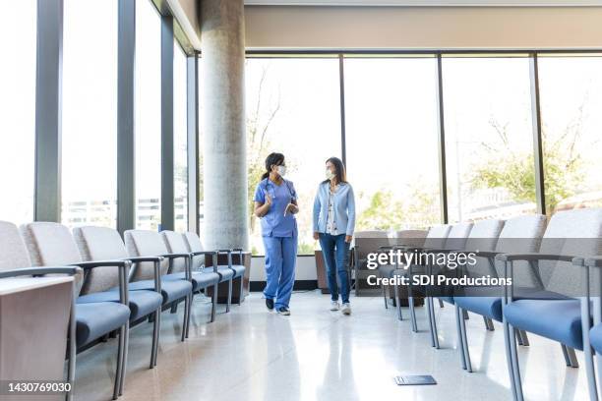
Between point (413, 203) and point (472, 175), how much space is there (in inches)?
35.9

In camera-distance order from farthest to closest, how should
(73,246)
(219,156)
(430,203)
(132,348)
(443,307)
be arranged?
(430,203) → (219,156) → (443,307) → (132,348) → (73,246)

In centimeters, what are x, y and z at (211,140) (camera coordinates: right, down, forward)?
(-104, -70, 586)

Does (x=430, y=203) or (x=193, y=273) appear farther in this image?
(x=430, y=203)

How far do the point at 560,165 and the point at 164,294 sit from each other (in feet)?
19.6

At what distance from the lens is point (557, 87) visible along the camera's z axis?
7.06m

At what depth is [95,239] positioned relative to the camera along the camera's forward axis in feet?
9.81

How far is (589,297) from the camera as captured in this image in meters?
1.58

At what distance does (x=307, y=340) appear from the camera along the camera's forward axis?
3.40m

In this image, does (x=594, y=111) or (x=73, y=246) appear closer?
(x=73, y=246)

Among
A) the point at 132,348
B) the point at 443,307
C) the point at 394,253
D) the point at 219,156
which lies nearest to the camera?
the point at 132,348

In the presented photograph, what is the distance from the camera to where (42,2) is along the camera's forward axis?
3.17 meters

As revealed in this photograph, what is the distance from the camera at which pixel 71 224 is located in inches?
137

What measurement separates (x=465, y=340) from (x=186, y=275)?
6.56ft

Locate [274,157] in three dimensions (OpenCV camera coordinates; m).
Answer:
(-0.24, -0.39, 4.59)

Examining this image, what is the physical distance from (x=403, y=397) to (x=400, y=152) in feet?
16.7

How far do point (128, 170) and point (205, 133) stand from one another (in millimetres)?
1729

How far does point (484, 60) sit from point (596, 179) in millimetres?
2248

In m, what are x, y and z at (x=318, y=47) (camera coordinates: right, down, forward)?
(0.24, -2.09, 6.89)

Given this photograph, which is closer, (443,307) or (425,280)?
(425,280)

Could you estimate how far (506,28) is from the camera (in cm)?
699

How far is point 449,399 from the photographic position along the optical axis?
2150 millimetres

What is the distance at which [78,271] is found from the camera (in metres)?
2.05
